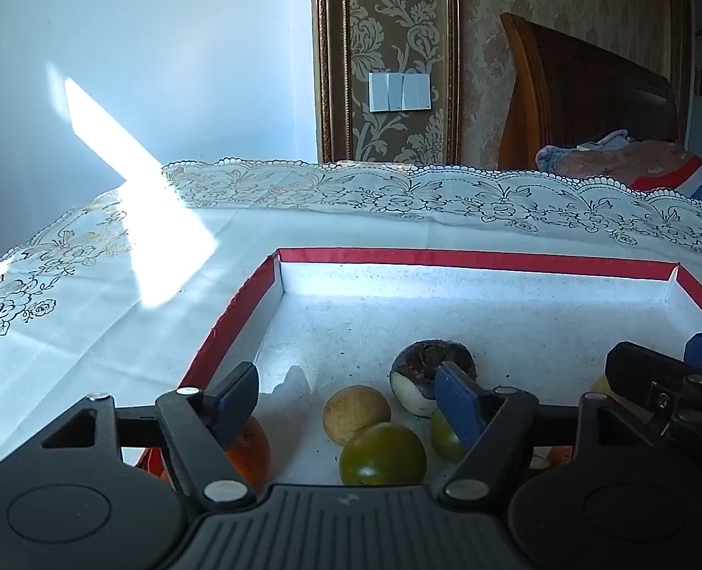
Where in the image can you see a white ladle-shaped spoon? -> Can't see any white ladle-shaped spoon
